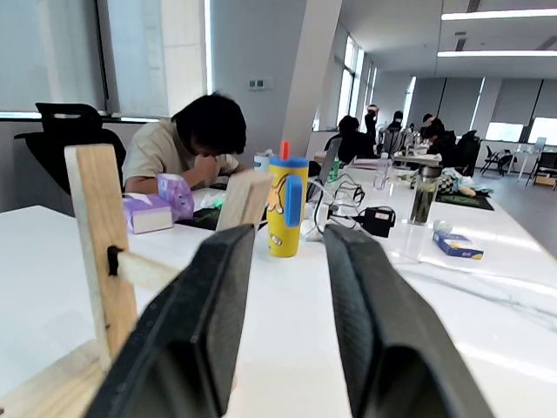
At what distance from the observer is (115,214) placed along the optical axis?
26.0 cm

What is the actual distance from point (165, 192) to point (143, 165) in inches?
11.80

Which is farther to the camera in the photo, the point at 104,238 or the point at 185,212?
the point at 185,212

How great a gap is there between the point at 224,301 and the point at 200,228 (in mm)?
702

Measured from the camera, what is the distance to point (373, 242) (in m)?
0.076

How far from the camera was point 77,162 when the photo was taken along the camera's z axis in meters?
0.231

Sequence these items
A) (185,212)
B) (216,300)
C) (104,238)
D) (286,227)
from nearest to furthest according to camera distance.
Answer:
(216,300), (104,238), (286,227), (185,212)

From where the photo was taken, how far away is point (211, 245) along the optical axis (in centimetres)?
7.3

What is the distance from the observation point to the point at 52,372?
0.882 ft

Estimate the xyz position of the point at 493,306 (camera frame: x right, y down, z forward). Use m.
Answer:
(0.369, 0.147, 0.461)

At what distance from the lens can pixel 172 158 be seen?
3.522ft

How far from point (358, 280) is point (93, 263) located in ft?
0.878

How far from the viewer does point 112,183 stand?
0.842 feet

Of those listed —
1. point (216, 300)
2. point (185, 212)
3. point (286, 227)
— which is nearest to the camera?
point (216, 300)

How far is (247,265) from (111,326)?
252 millimetres

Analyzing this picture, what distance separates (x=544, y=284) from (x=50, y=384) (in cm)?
82.3

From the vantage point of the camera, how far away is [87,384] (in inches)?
10.07

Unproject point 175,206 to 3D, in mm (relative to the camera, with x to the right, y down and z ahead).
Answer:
(-298, -46, 738)

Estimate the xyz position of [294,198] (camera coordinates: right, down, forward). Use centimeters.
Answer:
(2.4, -4.8, 50.3)

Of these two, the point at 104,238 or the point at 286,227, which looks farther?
the point at 286,227

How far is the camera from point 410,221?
0.848 meters

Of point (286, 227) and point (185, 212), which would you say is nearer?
point (286, 227)
